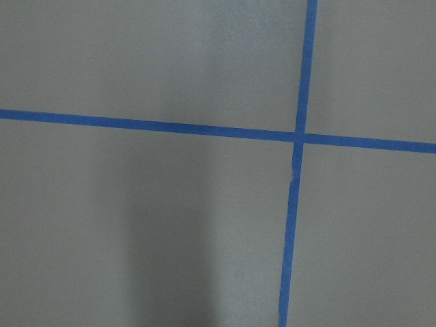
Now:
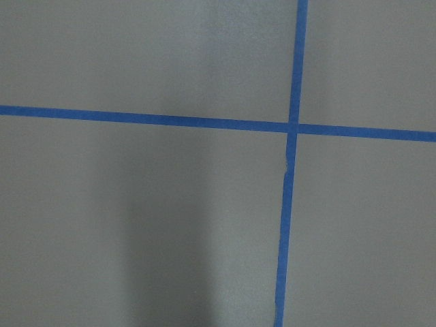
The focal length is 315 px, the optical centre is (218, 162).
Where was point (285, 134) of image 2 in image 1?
[292, 143]
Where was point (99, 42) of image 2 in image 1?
[109, 50]
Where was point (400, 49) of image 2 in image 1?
[408, 61]
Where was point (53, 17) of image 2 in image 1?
[64, 24]
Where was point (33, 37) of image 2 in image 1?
[44, 44]
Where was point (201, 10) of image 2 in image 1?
[211, 19]
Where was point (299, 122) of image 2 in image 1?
[305, 132]
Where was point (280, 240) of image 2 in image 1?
[284, 248]
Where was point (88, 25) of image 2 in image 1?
[99, 33]
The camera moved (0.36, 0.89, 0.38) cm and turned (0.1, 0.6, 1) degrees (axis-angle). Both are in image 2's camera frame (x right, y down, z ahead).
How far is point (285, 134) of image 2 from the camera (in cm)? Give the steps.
Match in image 1: (292, 143)
Lens distortion: small
With the camera's turn undone = (292, 143) rotated by (-0.1, -0.6, -1) degrees = (288, 142)
Disparity in y = 142 − 134 = 8 px, too small to triangulate
Depth ≈ 31.9 cm
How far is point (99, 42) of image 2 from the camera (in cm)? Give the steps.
Match in image 1: (109, 50)
Lens distortion: small
With the camera's turn undone = (109, 50) rotated by (-0.1, -0.6, -1) degrees = (103, 52)
Disparity in y = 52 − 42 = 10 px
Pixels from centre = 52 − 162 = -110 px
Depth = (focal length × move down − pixels from centre × move ahead) ÷ disparity = (315 × 0.89 − (-110) × 0.38) ÷ 10 = (280.35 − (-41.8)) ÷ 10 = 322.15 ÷ 10 = 32.2 cm
